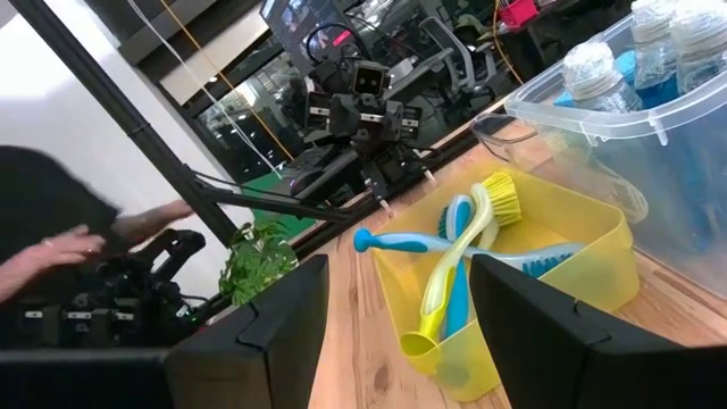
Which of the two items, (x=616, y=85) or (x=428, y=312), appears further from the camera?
(x=428, y=312)

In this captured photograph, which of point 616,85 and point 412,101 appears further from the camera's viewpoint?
point 412,101

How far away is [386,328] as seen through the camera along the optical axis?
1.368 feet

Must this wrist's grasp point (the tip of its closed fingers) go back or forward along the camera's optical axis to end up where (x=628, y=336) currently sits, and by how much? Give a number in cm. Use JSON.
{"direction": "back", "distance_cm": 4.9}

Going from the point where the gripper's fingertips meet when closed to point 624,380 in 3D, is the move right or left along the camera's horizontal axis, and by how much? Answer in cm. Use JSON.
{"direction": "right", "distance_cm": 2.5}

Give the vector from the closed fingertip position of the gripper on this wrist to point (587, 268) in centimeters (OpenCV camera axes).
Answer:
(13.6, 2.6, 13.9)

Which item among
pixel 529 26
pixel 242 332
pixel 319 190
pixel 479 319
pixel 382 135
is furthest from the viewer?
pixel 529 26

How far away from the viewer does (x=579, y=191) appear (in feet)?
1.070

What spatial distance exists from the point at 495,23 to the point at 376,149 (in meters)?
2.386

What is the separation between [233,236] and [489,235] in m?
0.541

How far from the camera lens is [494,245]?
421mm

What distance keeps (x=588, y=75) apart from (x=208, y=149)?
3.905 meters

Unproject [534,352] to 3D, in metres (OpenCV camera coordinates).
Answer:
(0.033, 0.030, 0.073)

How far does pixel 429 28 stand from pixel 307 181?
2.453 meters

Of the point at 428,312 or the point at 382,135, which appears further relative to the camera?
the point at 382,135

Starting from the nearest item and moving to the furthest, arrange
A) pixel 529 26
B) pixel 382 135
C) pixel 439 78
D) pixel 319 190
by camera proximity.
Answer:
pixel 382 135, pixel 319 190, pixel 439 78, pixel 529 26

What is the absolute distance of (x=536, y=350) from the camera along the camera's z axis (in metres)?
0.072

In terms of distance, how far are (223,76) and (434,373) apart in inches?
149.47

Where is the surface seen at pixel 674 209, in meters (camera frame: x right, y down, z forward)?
(0.189, 0.005, 0.227)

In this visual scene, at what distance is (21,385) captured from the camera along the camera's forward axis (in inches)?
1.40

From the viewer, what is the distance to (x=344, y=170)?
3.677 ft

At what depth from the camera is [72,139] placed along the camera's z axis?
186.6cm

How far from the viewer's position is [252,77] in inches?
140.53

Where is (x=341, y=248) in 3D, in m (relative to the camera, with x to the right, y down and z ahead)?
(-0.056, 0.088, 0.713)

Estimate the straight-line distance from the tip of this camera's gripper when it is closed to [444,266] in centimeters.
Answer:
23.2

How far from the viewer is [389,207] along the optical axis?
0.734 metres

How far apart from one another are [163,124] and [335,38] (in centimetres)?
263.8
